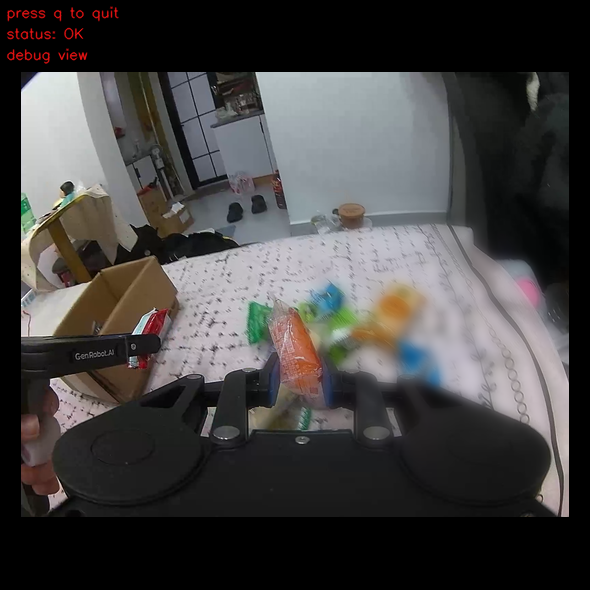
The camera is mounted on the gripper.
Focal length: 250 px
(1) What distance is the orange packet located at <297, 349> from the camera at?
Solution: 0.137 meters.
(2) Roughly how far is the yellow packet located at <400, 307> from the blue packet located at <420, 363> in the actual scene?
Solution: 0.065 meters.
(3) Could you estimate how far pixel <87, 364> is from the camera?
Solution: 0.113 meters.
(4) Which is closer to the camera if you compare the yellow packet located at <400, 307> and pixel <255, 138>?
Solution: The yellow packet located at <400, 307>.
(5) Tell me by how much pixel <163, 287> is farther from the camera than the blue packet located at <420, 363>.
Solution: 0.147 meters.
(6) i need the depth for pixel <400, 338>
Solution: 0.227 meters.
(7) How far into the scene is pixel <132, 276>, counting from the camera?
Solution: 0.366 meters.
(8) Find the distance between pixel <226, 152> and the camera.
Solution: 2.209 meters.
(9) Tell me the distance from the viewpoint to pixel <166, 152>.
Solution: 2.478 meters.
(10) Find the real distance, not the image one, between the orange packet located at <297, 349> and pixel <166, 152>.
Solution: 3.426 meters.
